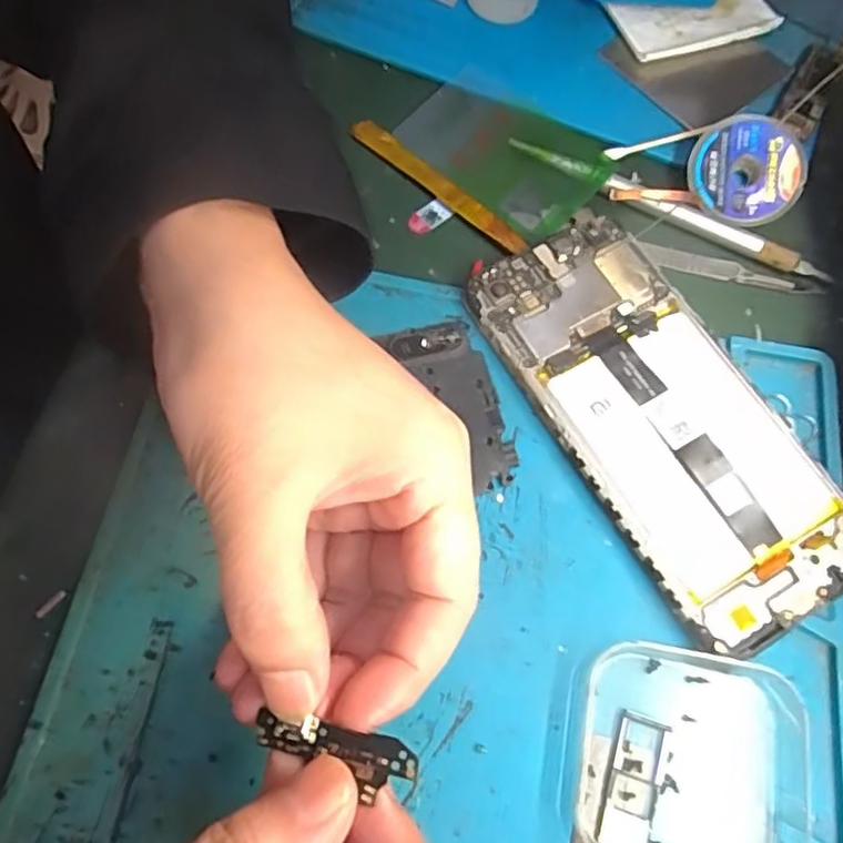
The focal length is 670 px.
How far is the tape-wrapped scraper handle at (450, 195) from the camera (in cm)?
28.3
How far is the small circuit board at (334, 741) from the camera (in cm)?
16.0
